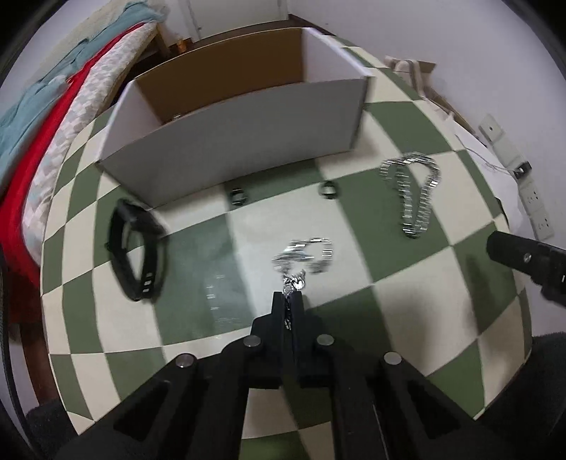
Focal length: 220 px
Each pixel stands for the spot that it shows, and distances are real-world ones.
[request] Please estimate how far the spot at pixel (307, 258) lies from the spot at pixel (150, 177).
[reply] about 122mm
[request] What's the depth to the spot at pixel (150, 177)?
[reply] about 126mm
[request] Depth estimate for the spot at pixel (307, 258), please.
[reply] about 139mm
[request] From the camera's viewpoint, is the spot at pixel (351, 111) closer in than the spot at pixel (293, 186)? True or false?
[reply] true
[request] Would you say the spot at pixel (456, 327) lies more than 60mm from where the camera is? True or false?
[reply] true
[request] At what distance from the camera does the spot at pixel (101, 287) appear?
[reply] about 142mm
